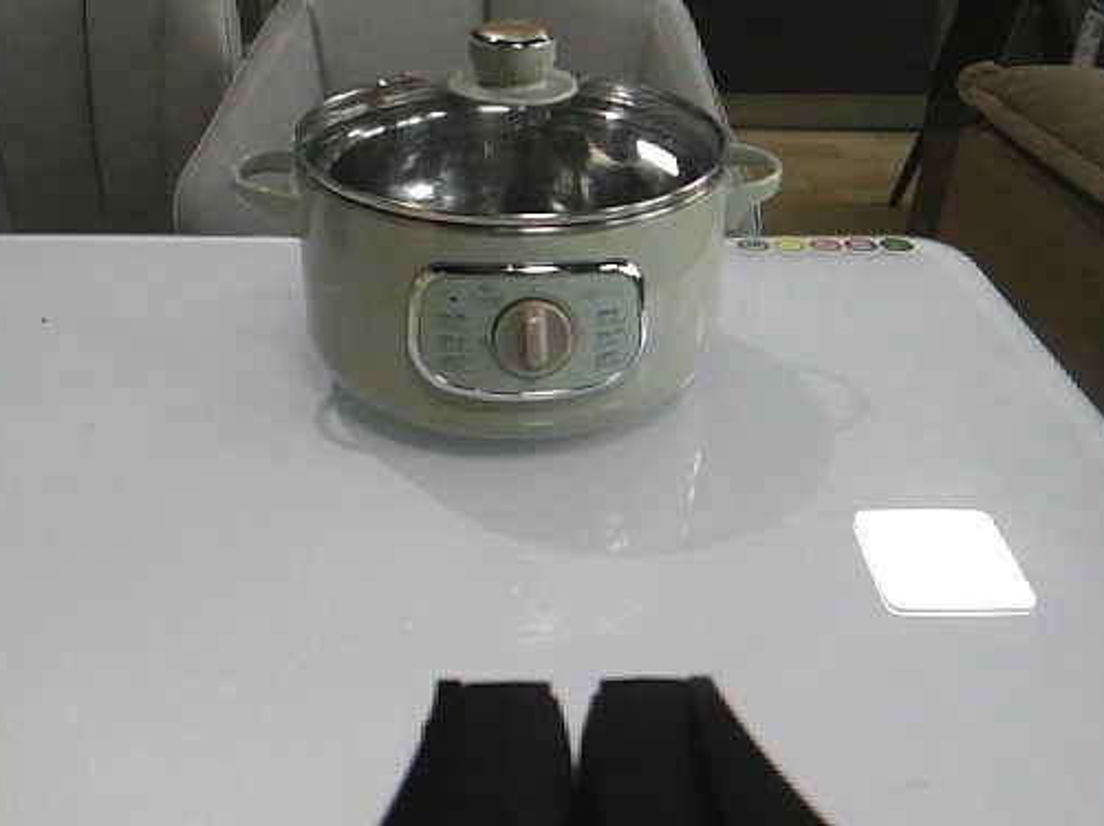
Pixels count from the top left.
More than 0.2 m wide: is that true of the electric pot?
Yes
